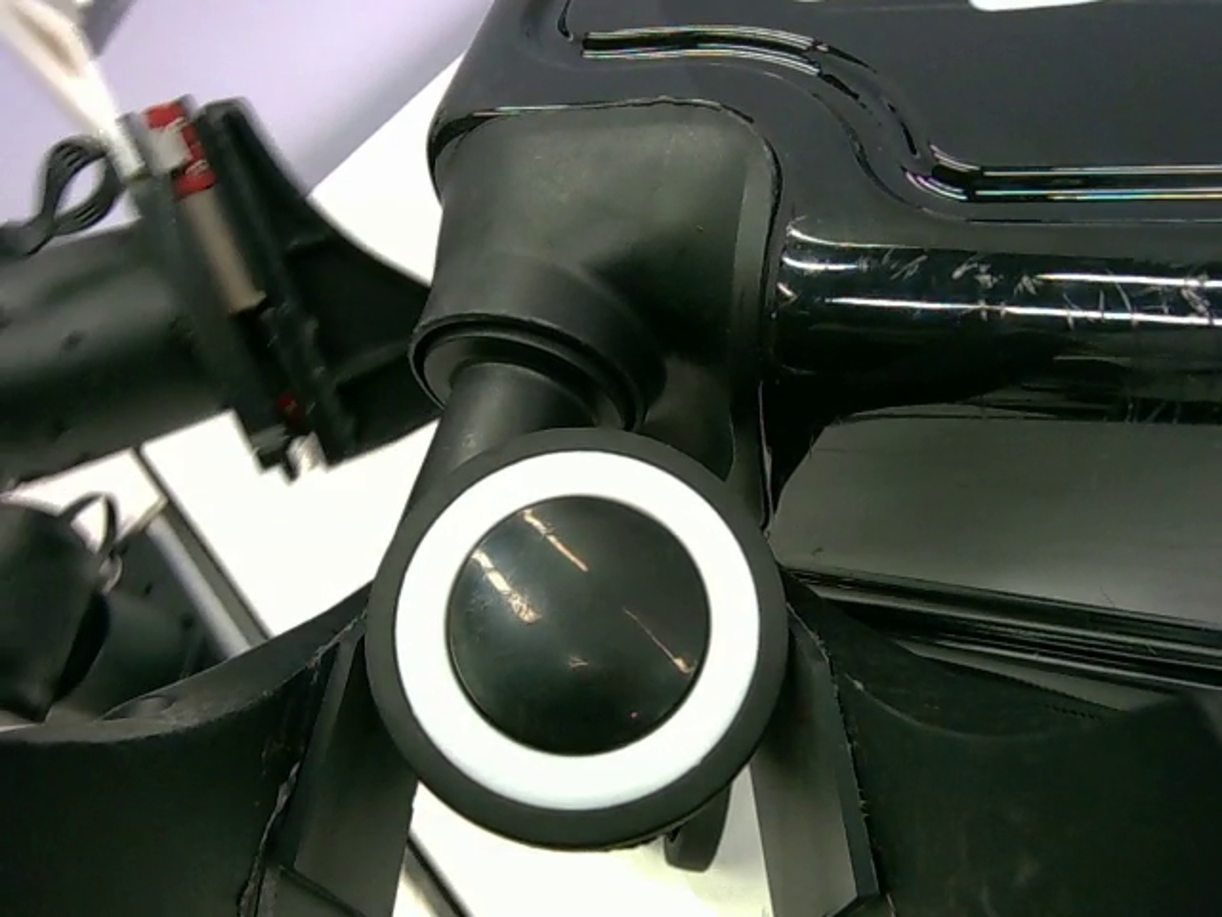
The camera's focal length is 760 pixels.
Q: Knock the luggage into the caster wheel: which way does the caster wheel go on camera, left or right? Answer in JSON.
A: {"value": "left"}
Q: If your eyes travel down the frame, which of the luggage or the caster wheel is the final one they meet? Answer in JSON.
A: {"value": "the caster wheel"}
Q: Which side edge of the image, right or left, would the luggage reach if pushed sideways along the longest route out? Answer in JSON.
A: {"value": "left"}
